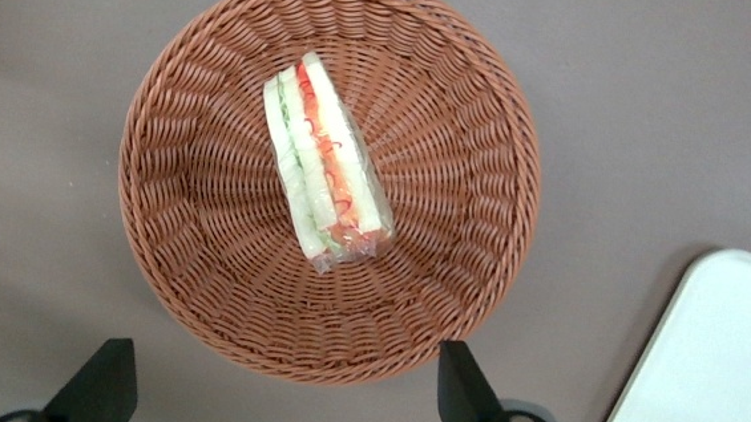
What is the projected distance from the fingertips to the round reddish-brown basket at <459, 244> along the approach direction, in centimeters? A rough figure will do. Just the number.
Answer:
23
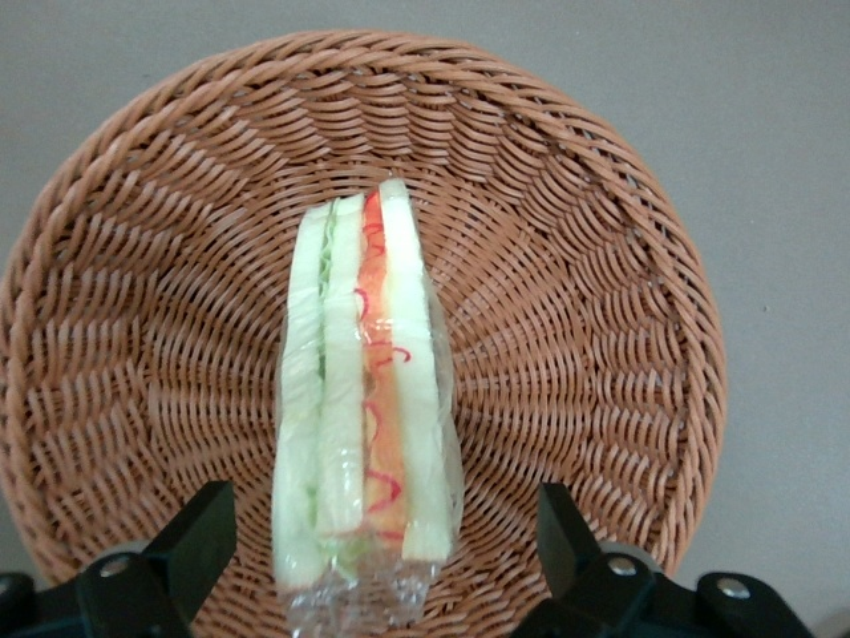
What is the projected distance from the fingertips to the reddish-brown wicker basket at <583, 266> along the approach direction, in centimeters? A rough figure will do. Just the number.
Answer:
8
